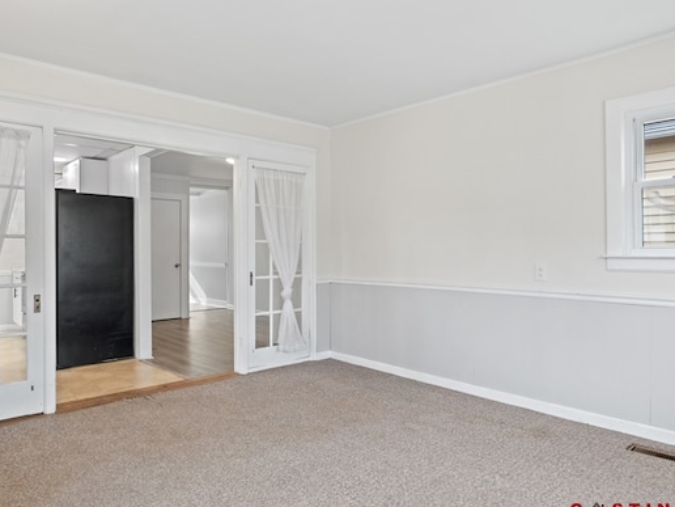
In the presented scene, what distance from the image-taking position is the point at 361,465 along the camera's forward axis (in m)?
2.78

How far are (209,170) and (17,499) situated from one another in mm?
6389

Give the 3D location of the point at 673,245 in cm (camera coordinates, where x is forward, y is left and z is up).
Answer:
(329, -219, 5)

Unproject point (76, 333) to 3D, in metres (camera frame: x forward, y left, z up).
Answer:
(5.22, 2.86, -0.87)

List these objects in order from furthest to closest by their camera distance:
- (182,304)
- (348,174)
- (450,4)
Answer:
(182,304), (348,174), (450,4)

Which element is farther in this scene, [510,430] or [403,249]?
[403,249]

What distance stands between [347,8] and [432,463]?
266 cm

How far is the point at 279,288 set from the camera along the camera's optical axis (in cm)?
521

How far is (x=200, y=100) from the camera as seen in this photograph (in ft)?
14.5

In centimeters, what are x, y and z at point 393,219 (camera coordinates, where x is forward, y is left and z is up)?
(493, -55, 34)

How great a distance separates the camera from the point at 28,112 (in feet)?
11.5

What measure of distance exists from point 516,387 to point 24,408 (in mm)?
3766

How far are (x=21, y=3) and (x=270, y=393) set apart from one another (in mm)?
3206

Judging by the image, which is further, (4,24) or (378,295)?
(378,295)

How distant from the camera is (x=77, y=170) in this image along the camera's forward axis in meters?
5.88

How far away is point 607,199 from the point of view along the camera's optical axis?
3.48 meters

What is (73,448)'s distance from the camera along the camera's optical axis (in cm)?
296

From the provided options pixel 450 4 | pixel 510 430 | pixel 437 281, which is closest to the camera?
pixel 450 4

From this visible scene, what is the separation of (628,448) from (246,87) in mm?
3813

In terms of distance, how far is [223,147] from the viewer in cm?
461

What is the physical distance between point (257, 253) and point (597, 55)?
3301 millimetres

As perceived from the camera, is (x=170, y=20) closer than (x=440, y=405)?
Yes

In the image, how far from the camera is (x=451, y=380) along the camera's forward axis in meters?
4.37
